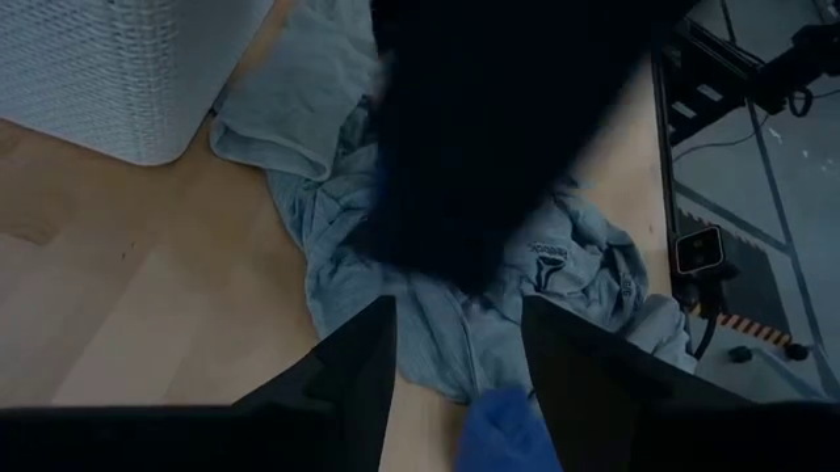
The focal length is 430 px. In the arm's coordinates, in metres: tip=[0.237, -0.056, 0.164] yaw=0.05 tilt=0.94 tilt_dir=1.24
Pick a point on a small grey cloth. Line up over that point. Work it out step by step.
Small grey cloth: at (290, 102)
Going straight down, the gripper lands at: (309, 401)
Gap right in the picture ≈ -0.043 m
Gap up in the picture ≈ 0.193 m
Picture right, in the arm's axes = (cos(yaw), sin(yaw)) = (cos(0.05), sin(0.05)) = (0.999, 0.050)
Picture up, in the arm's axes = (-sin(yaw), cos(yaw)) = (-0.050, 0.999)
Move = gap right × picture right + gap up × picture up = -0.043 × (0.999, 0.050) + 0.193 × (-0.050, 0.999) = (-0.053, 0.191) m
New position = tip + move = (0.237, -0.056) + (-0.053, 0.191) = (0.184, 0.135) m
Length of the move = √((-0.053)² + 0.191²) = 0.198 m
Lined up before moving (within 0.02 m)? 0.198 ≥ 0.02, so no
